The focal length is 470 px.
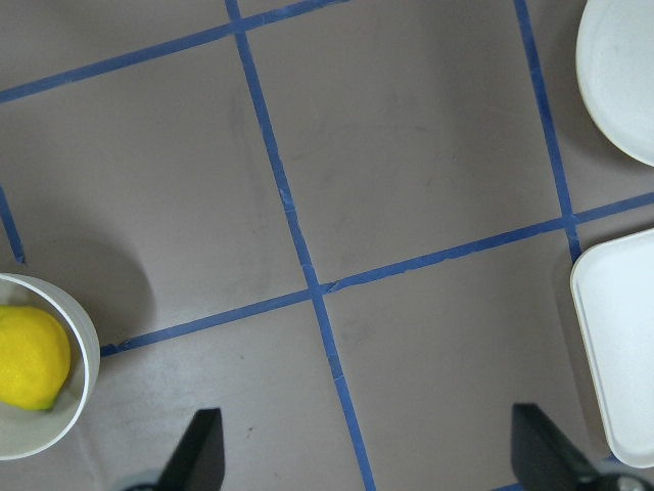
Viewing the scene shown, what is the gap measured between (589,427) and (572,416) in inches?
0.78

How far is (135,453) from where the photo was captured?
17.51 inches

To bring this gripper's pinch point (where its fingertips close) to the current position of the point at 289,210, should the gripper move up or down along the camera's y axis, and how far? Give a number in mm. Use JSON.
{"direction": "up", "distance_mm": 90}

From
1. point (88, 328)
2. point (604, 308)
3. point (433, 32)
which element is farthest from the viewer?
point (604, 308)

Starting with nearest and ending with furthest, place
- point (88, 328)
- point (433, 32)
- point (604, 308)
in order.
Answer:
point (88, 328)
point (433, 32)
point (604, 308)

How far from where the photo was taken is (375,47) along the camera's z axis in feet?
1.32

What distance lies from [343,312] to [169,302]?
6.22 inches

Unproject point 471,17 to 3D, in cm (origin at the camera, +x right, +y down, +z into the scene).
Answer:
(12.1, -19.4, 40.0)

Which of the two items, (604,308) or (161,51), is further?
(604,308)

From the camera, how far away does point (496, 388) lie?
1.455ft

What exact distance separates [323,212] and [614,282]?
27.2 centimetres

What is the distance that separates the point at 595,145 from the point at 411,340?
0.24 m

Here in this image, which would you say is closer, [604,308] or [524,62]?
[524,62]

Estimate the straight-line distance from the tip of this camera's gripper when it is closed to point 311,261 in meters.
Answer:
0.27

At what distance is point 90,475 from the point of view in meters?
0.45

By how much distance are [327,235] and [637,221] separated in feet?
0.92

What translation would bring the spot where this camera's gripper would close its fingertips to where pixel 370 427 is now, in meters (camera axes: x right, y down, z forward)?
(0.027, 0.111, 0.286)

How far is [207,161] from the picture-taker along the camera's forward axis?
1.350 feet

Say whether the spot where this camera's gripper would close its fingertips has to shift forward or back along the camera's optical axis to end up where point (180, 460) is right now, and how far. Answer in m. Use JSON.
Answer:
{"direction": "back", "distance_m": 0.044}

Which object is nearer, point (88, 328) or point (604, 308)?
point (88, 328)

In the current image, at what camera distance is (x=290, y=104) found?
1.334 ft

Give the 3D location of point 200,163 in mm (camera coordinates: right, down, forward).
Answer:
(-111, -73, 412)

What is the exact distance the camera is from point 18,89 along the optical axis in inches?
15.79

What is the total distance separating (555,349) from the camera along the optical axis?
1.442 ft

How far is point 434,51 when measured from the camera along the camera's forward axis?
40.3 centimetres

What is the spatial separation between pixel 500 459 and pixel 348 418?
0.497ft

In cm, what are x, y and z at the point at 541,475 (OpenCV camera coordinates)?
(5.6, 6.0, 12.5)
